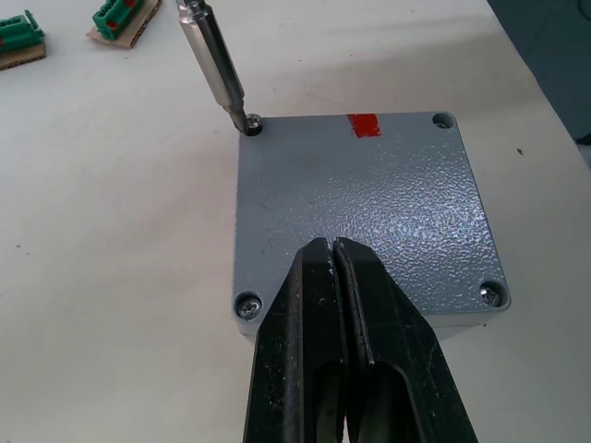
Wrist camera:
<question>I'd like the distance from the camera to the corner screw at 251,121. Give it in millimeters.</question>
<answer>121</answer>
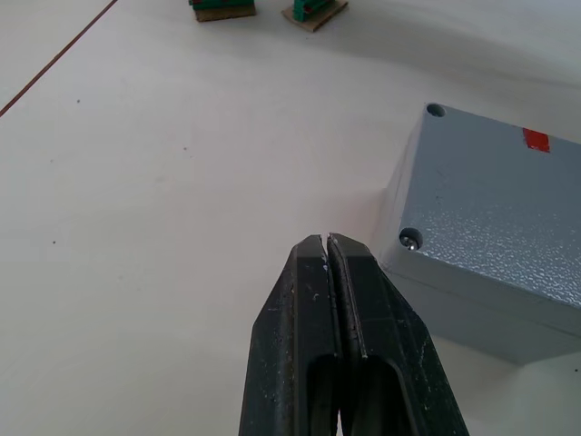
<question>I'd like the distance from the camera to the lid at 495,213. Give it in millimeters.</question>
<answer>112</answer>
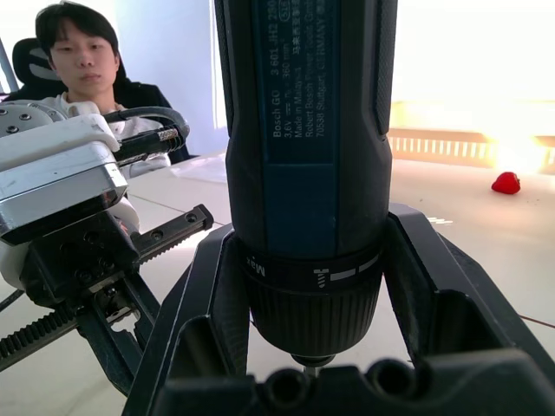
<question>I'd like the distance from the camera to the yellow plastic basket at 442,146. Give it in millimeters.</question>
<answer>506</answer>
